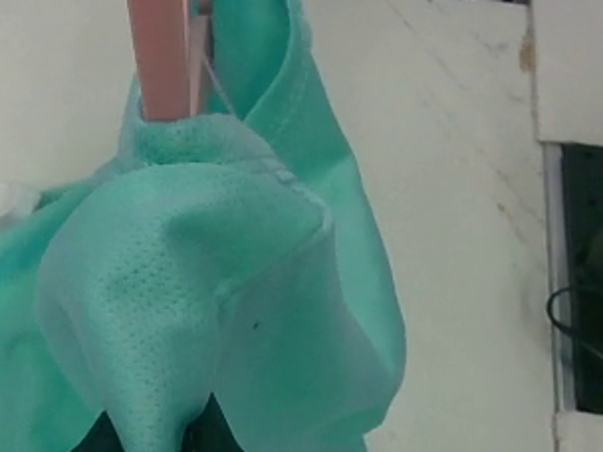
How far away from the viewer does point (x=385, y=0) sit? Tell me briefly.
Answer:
Approximately 65.7 centimeters.
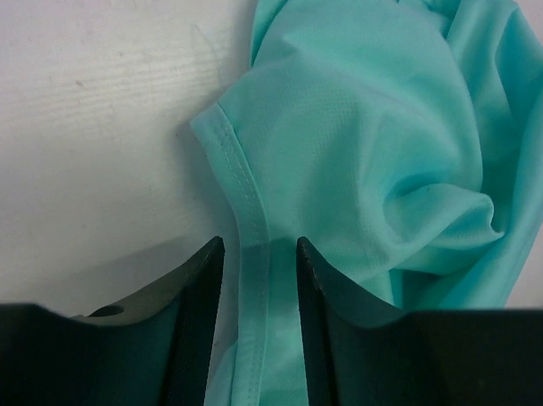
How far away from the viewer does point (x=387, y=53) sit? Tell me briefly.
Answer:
Approximately 15.4 centimeters.
